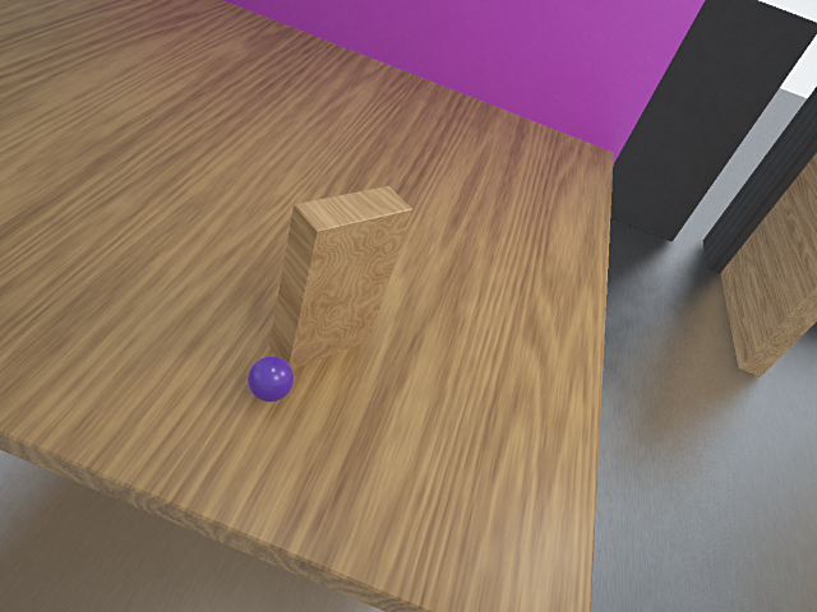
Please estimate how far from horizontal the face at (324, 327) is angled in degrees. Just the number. 90
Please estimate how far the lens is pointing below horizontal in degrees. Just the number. 41
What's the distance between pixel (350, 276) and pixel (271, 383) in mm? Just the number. 122
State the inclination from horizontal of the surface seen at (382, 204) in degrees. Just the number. 0
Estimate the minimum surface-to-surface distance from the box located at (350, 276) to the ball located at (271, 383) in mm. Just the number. 12
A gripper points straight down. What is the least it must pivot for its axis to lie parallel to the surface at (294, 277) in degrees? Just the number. 0
